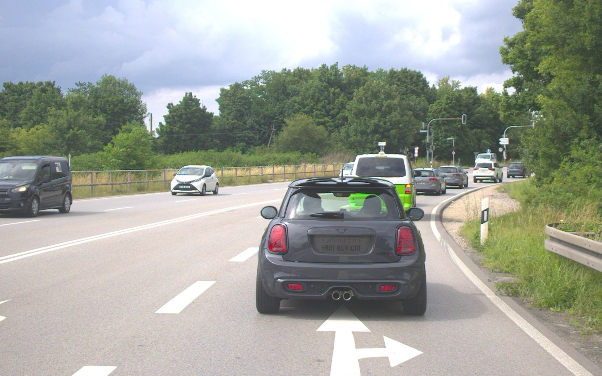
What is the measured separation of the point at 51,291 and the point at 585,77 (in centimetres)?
1952

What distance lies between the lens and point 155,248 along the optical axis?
19443 millimetres

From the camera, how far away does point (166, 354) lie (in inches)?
344

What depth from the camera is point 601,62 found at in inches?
1086

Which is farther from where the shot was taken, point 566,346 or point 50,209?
point 50,209

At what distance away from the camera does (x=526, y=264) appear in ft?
50.7

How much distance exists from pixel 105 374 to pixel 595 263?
580 centimetres

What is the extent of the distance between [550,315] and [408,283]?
206 centimetres

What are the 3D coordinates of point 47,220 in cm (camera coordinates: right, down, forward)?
(-685, 98, 2933)

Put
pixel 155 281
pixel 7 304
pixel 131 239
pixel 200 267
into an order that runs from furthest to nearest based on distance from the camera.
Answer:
pixel 131 239 > pixel 200 267 > pixel 155 281 > pixel 7 304

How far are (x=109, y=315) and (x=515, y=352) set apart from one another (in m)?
4.24

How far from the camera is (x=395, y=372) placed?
8162 millimetres

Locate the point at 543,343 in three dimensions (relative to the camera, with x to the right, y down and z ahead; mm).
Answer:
(2174, 1406, 9557)

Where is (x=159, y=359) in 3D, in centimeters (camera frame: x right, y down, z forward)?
(-111, 138, 853)

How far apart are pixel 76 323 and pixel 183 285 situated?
3.42 m

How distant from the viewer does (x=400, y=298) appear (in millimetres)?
9972

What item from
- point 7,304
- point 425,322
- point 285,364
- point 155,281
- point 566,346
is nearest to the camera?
point 285,364

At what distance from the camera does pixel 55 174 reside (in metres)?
33.3

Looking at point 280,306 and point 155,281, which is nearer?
point 280,306

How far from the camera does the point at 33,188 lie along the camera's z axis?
1230 inches

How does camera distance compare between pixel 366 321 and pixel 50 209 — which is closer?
pixel 366 321

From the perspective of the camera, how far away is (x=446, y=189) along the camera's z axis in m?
55.8

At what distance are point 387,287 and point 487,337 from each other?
1.02 metres
